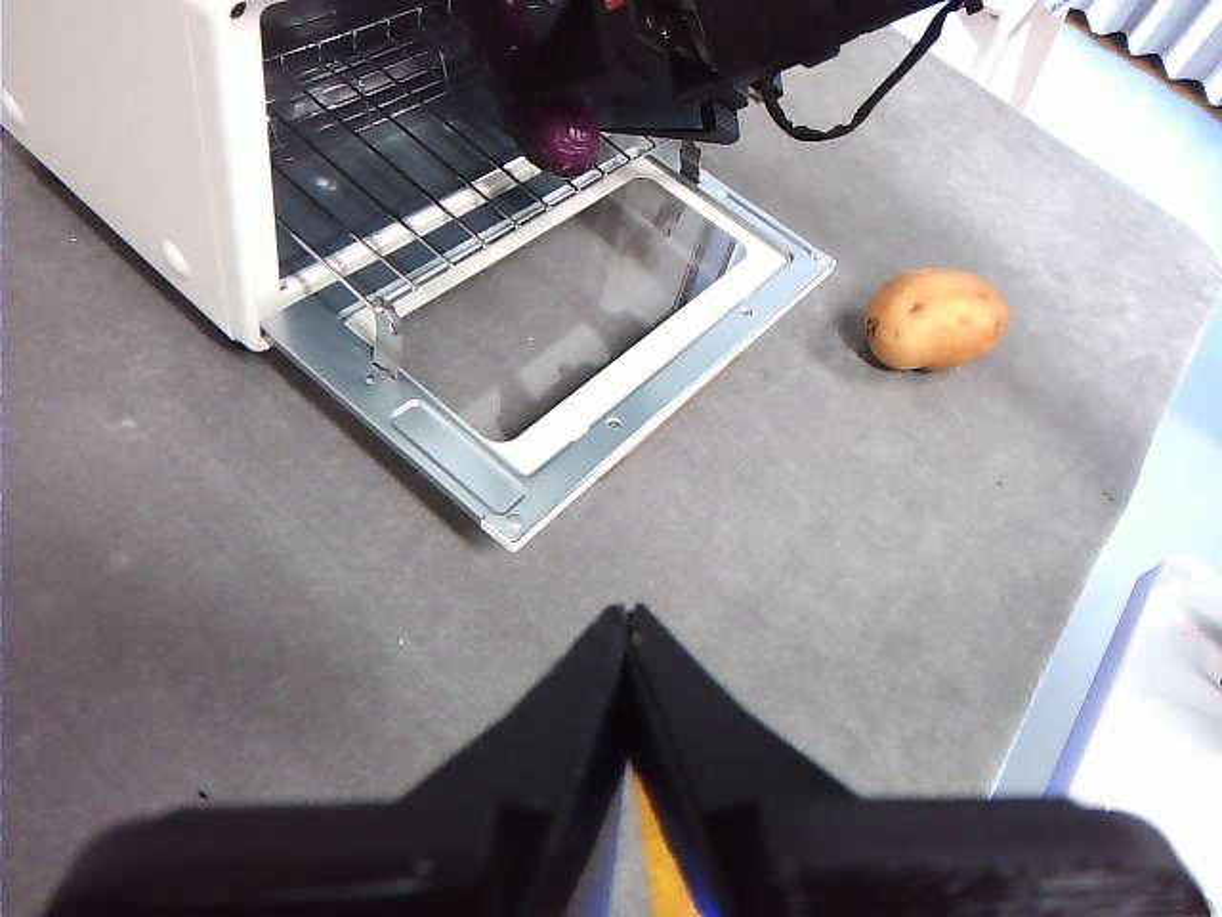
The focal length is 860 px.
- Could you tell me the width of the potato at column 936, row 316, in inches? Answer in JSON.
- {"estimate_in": 2.4}
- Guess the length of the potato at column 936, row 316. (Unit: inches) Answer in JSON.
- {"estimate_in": 3.5}
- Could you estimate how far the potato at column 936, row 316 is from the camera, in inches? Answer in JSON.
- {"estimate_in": 20.6}
